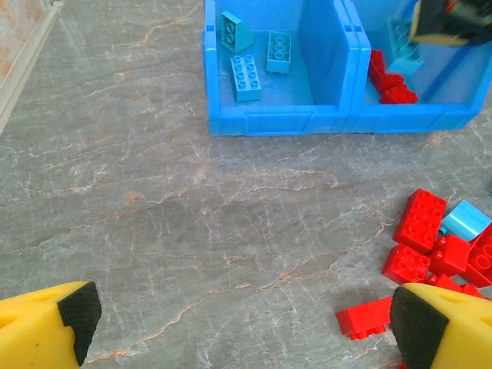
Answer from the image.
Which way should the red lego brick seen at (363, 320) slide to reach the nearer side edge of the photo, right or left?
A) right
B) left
A
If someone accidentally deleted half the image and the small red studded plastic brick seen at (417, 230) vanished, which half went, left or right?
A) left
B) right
B
